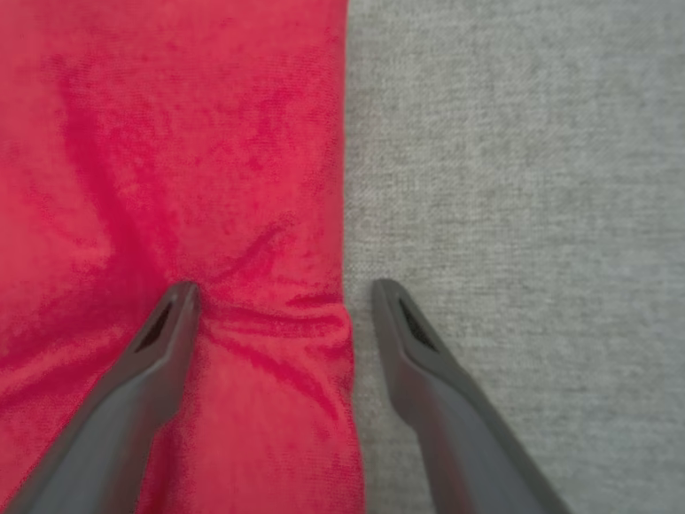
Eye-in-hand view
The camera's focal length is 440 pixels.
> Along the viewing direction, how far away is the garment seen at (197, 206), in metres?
It's 0.097 m away.
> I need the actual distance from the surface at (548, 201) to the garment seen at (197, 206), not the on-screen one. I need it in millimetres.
Just about 76 mm.
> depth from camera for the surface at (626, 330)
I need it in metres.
That's 0.094 m.
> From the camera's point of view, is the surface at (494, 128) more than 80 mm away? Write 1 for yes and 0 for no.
1
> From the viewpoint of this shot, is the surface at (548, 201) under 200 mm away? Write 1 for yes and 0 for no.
1
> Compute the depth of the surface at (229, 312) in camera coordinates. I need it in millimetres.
Maybe 95 mm.
